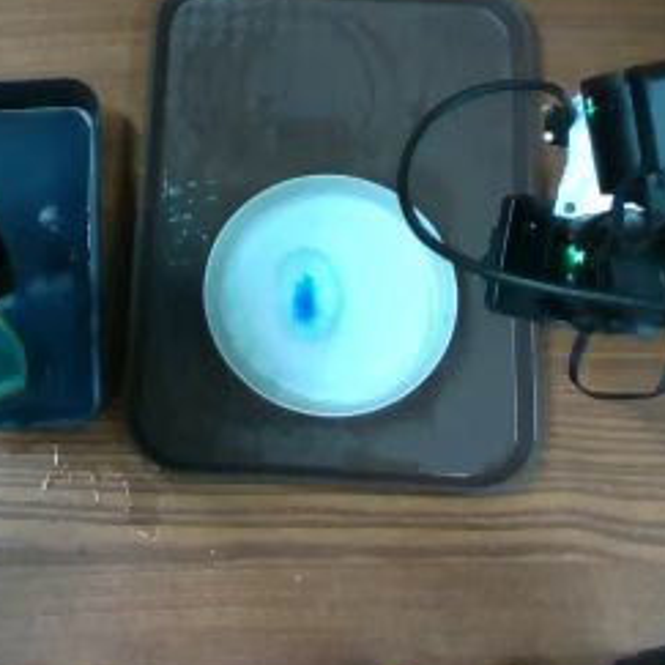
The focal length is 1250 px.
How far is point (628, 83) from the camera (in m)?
0.59
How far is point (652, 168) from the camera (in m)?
0.58
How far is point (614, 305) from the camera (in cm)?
63.5
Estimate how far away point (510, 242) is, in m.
0.69
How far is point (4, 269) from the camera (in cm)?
77.7
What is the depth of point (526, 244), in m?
0.69
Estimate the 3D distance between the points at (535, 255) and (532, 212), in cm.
2.4
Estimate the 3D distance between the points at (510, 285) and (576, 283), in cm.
3.8
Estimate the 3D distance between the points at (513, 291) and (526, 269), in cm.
1.5
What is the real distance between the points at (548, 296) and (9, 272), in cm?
32.4
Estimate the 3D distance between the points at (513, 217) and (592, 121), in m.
0.09
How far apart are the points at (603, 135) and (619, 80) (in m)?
0.03
